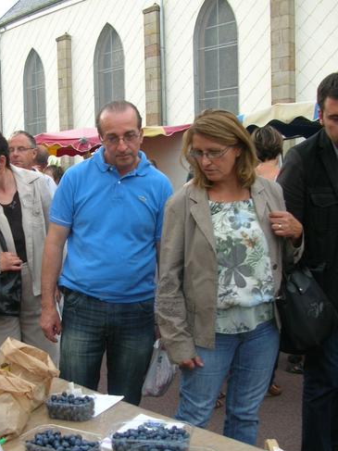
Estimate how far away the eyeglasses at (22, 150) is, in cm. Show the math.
Opposite edges: (9, 151), (35, 149)
Physical size ≈ 15.5 cm
Apparent size = √((35 - 9)² + (151 - 149)²) = 26 px
Focal length ≈ 600 px
Depth = focal length · physical size / apparent size = 600 · 15.5 / 26 = 357.7 cm
